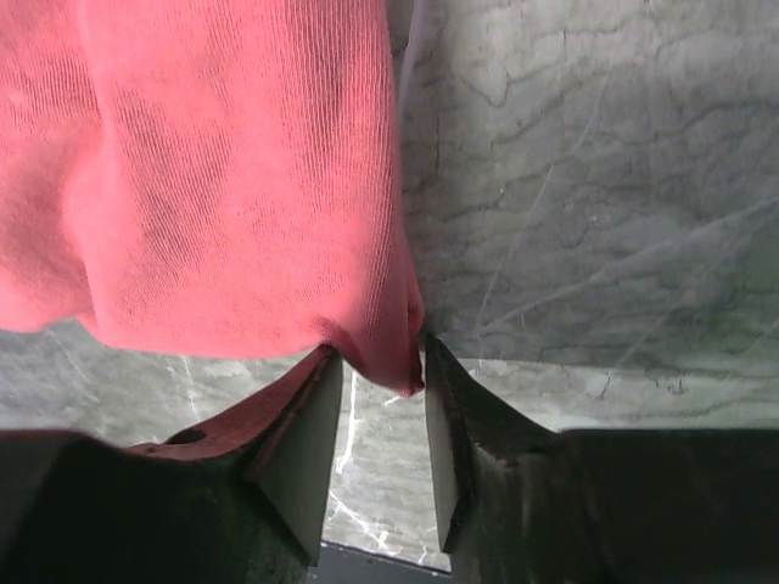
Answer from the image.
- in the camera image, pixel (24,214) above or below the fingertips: Above
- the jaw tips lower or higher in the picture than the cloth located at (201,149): Lower
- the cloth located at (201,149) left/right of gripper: Left
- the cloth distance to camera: 0.106 m
